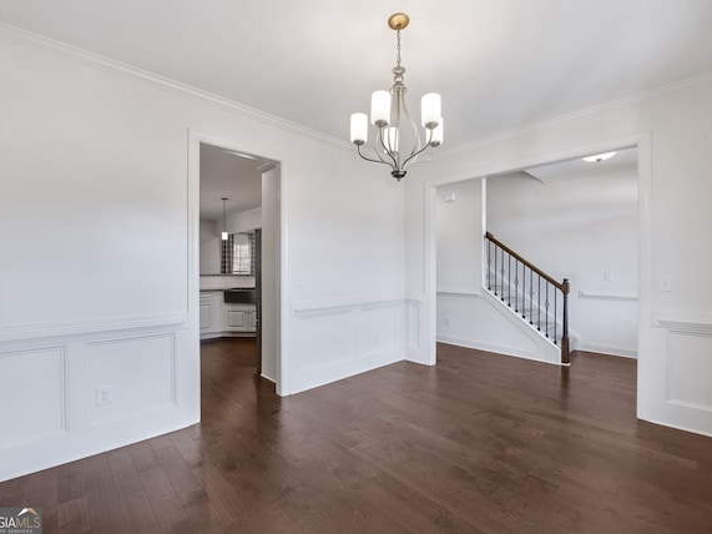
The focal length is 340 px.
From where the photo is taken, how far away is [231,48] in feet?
7.78

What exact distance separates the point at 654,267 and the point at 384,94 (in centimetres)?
273

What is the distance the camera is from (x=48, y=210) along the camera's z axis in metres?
2.31

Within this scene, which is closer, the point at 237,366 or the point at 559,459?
the point at 559,459

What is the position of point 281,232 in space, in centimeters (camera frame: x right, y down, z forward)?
(-77, -36, 356)

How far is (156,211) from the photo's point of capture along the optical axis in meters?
2.74

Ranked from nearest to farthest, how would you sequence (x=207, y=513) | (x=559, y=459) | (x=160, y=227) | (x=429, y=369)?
(x=207, y=513)
(x=559, y=459)
(x=160, y=227)
(x=429, y=369)

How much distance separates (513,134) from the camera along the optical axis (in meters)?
3.70

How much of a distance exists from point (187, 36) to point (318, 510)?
3.01 meters

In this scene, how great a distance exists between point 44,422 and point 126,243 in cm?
129

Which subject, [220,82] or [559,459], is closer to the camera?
[559,459]

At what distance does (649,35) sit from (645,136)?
103 cm

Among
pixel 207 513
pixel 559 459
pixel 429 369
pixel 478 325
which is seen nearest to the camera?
pixel 207 513

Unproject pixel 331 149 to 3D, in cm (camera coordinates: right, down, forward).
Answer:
(-29, -138, 400)

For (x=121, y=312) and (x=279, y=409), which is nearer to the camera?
(x=121, y=312)

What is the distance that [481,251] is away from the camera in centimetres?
541

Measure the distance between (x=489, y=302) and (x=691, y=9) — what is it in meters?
3.94

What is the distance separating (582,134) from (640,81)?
578mm

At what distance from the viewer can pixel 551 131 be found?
11.3 ft

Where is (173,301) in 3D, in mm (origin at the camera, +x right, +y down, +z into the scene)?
(-1488, 281, 2820)

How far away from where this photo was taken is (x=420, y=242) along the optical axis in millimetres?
4676

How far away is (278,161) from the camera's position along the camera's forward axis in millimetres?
3544

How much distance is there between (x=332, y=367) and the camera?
13.1 ft
